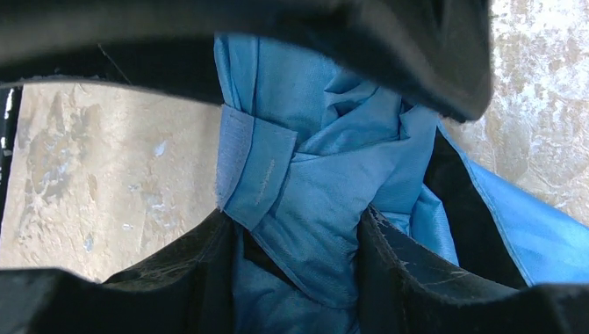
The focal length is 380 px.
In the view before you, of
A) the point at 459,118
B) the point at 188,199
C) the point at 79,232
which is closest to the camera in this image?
the point at 459,118

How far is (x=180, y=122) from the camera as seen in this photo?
0.19m

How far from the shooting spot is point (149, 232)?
0.648ft

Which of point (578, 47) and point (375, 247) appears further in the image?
point (578, 47)

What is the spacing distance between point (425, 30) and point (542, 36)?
0.10m

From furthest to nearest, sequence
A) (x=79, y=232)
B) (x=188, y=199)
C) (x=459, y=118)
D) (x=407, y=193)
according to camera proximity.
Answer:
(x=79, y=232), (x=188, y=199), (x=407, y=193), (x=459, y=118)

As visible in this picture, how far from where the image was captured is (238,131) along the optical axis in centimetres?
11.2

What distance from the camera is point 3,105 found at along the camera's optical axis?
0.768 ft

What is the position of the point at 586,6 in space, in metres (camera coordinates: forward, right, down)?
(0.129, 0.103, -0.056)

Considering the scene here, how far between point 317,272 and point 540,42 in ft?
0.38

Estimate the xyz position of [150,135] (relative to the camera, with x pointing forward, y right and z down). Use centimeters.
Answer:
(19.8, -7.4, -1.6)

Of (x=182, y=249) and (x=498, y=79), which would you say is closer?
(x=182, y=249)

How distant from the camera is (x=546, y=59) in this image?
0.437ft

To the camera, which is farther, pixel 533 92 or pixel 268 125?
pixel 533 92

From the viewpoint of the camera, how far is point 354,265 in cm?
11.3

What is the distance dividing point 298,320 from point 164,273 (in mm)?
51

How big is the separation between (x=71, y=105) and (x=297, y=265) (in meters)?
0.18

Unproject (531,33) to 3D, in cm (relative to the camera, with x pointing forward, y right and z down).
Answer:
(13.5, 8.7, -4.9)

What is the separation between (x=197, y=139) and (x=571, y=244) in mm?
158

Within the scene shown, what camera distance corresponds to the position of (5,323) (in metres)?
0.03

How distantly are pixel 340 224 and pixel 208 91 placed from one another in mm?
73

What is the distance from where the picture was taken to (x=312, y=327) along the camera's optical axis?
0.379 ft

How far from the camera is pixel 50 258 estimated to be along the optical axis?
0.22 meters
